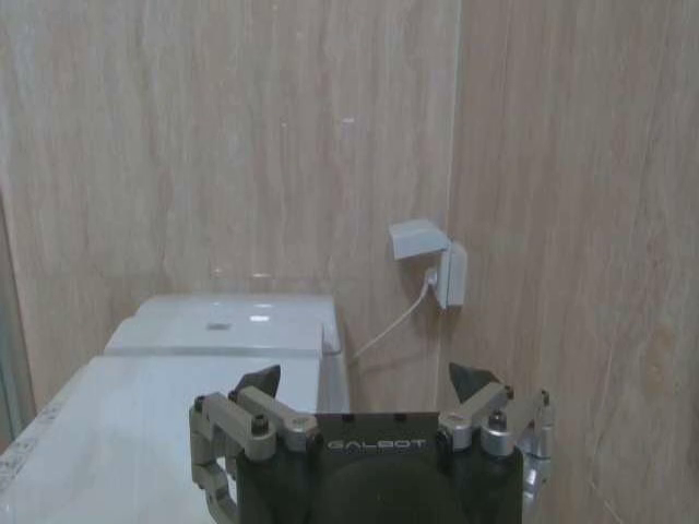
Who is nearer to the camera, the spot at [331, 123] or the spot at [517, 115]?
spot at [517, 115]
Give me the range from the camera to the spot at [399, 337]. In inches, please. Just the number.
36.3
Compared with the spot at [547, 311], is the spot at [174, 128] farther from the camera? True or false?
true
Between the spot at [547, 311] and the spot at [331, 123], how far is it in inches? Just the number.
21.8
